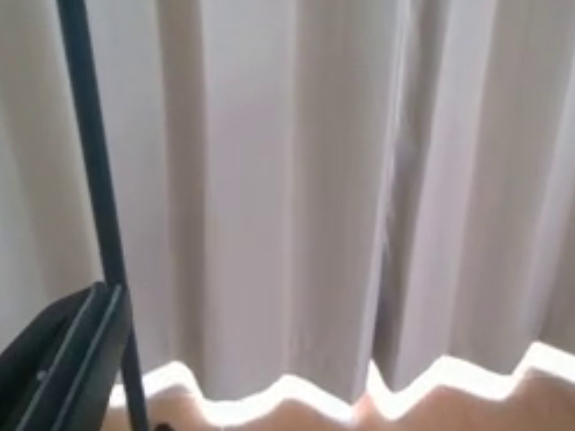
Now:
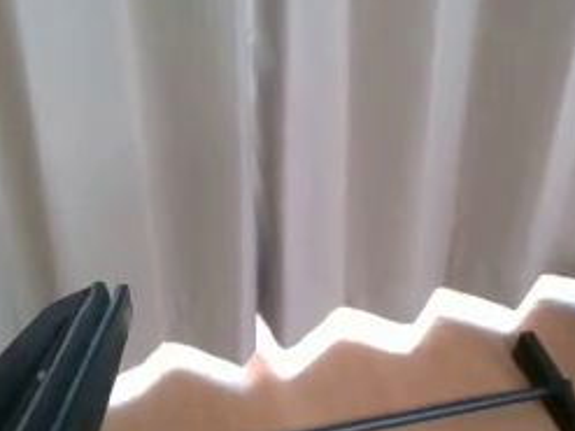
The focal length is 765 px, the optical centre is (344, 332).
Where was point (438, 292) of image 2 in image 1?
[535, 346]
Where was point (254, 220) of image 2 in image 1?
[378, 277]
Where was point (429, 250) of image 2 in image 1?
[531, 313]
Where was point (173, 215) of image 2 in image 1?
[309, 266]
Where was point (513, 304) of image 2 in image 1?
out of view
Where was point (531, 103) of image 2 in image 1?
out of view
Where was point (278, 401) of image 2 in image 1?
out of view
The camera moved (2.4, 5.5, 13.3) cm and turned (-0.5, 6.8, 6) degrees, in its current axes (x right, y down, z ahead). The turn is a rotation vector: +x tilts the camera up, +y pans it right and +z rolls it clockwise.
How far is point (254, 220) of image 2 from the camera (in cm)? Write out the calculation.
Same point in image 1: (378, 277)
Lens distortion: small
Corrected for the turn = (378, 277) rotated by (0.5, -6.8, -6) degrees = (281, 272)
Shift in y = 272 - 220 = 52 px
Pixels from centre = 272 - 332 = -60 px
Depth = (focal length * move down - pixels from centre * move ahead) / shift = (765 * 5.5 - (-60) * 13.3) / 52 = (4207.5 - (-798)) / 52 = 5005.5 / 52 = 96.3 cm
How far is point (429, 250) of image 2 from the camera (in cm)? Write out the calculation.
Same point in image 1: (531, 313)
Lens distortion: small
Corrected for the turn = (531, 313) rotated by (0.5, -6.8, -6) degrees = (434, 292)
Shift in y = 292 - 250 = 42 px
Pixels from centre = 292 - 332 = -40 px
Depth = (focal length * move down - pixels from centre * move ahead) / shift = (765 * 5.5 - (-40) * 13.3) / 42 = (4207.5 - (-532)) / 42 = 4739.5 / 42 = 112.8 cm
